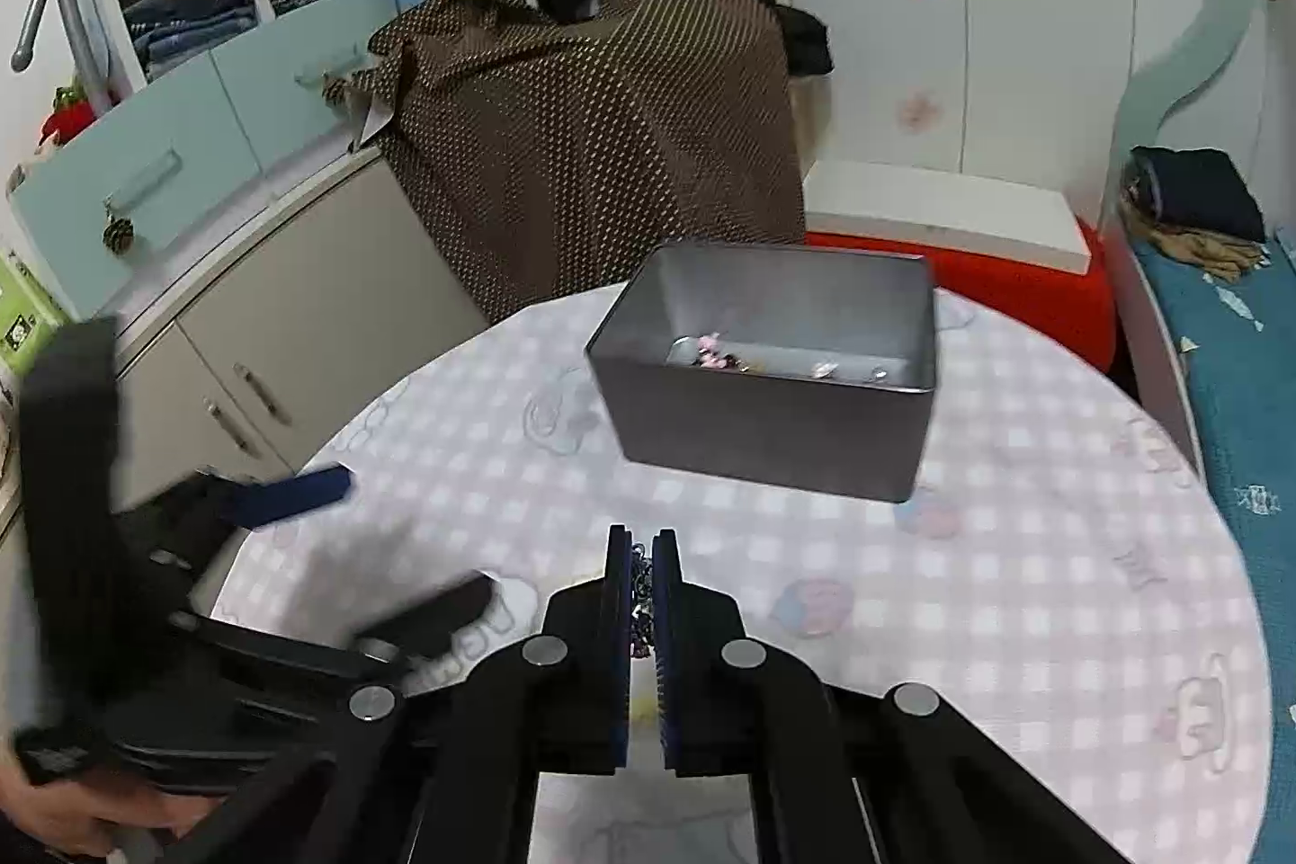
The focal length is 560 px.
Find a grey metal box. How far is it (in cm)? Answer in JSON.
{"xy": [773, 396], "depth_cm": 20.3}
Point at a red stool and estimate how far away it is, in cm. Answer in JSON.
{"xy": [998, 270], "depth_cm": 86.6}
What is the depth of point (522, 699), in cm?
6.7
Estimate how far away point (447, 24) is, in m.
0.764
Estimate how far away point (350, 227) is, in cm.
75.6
